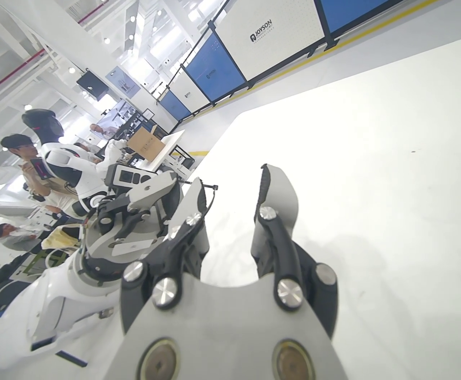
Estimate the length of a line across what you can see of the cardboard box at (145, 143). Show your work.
Actual size ≈ 21.7 cm
Edge pixels: (138, 153), (152, 135)
Size in the image = √((152 - 138)² + (153 - 135)²) = 23 px
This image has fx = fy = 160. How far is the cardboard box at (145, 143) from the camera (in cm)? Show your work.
Distance = focal length · actual size / size in the image = 160 · 21.7 / 23 = 151.0 cm
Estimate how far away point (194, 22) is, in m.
3.965
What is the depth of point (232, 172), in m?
0.441
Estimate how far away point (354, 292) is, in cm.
16.1
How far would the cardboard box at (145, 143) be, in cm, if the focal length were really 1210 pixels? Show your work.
Distance = focal length · actual size / size in the image = 1210 · 21.7 / 23 = 1141.6 cm
